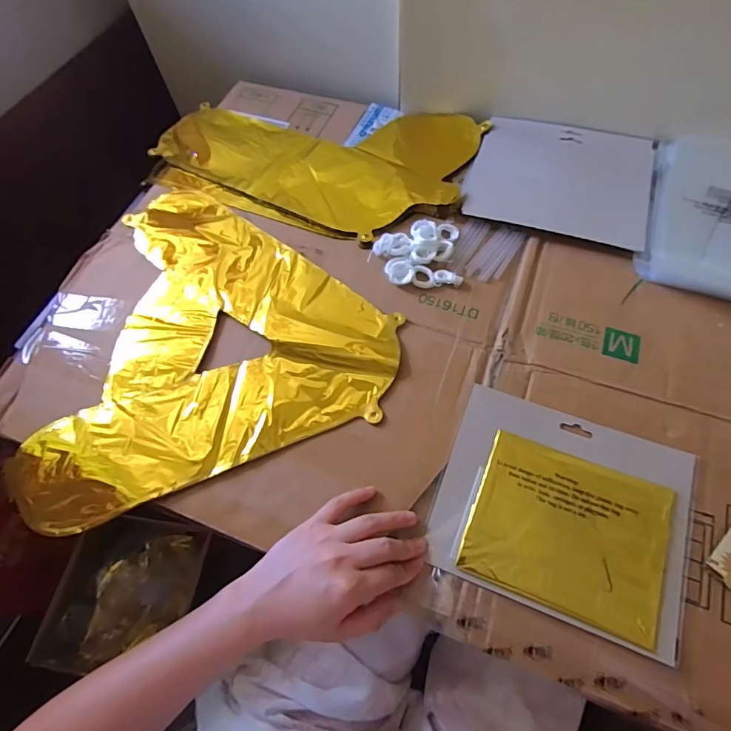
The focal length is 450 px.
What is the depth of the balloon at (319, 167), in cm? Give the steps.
Opposite edges: (148, 151), (470, 161)
Actual span ≈ 41.9 cm
Span in the image = √((470 − 148)² + (161 − 151)²) = 322 px
Distance = focal length × actual span / span in the image = 450 × 41.9 / 322 = 58.6 cm
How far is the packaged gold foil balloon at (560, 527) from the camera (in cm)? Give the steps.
Opposite edges: (438, 485), (684, 568)
Actual span ≈ 21.7 cm
Span in the image = √((684 − 438)² + (568 − 485)²) = 260 px
Distance = focal length × actual span / span in the image = 450 × 21.7 / 260 = 37.6 cm
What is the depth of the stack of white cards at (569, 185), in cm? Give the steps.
Opposite edges: (466, 174), (649, 206)
Actual span ≈ 21.8 cm
Span in the image = √((649 − 466)² + (206 − 174)²) = 186 px
Distance = focal length × actual span / span in the image = 450 × 21.8 / 186 = 52.7 cm
